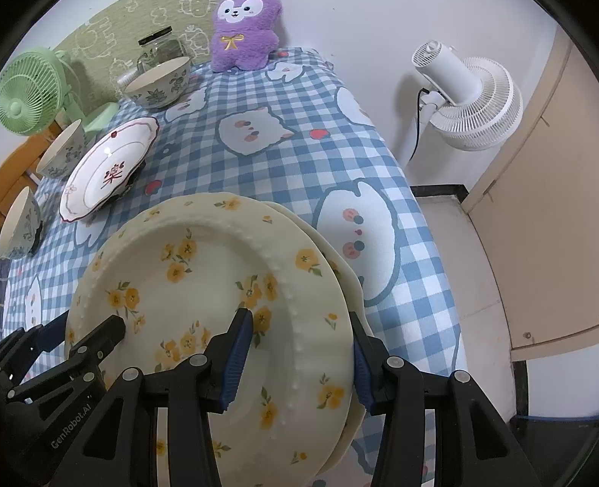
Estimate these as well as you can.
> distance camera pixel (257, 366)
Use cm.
10.5
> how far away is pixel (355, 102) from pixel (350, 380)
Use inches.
12.3
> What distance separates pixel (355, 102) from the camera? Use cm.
26.8
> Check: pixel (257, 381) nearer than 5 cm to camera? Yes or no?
no
